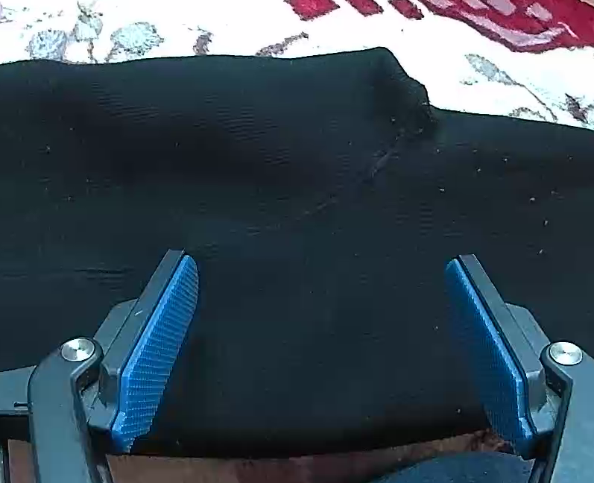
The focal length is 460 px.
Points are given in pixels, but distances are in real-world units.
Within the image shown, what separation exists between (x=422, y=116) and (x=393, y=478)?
13.4cm

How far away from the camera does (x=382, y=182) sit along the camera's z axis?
0.162m

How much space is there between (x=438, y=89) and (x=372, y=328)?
14.1 cm

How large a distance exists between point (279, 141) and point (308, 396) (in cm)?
8.8

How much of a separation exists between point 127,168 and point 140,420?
0.100 m

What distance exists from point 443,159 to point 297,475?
0.433 feet

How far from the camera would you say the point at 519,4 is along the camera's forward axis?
0.932 ft

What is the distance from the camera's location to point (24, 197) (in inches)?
5.72

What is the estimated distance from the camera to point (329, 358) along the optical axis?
0.139 metres

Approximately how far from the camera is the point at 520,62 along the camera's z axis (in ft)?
0.804

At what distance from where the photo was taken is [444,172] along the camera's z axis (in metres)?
0.166

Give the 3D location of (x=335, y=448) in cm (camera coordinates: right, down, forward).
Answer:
(1.1, 6.6, 13.6)

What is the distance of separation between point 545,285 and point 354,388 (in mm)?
83

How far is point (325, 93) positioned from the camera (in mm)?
170

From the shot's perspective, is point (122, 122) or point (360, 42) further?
point (360, 42)

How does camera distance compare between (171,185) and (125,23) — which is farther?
(125,23)

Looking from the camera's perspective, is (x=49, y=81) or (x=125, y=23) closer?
(x=49, y=81)

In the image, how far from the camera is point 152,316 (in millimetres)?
94

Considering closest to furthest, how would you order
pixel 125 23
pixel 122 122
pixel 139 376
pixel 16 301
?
pixel 139 376, pixel 16 301, pixel 122 122, pixel 125 23

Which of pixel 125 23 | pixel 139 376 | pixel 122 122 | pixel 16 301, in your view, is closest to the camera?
pixel 139 376

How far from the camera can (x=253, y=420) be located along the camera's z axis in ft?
0.431

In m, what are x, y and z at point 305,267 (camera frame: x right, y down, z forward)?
(0.003, 0.009, 0.150)

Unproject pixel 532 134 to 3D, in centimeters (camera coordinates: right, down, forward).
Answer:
(10.4, -4.4, 18.0)
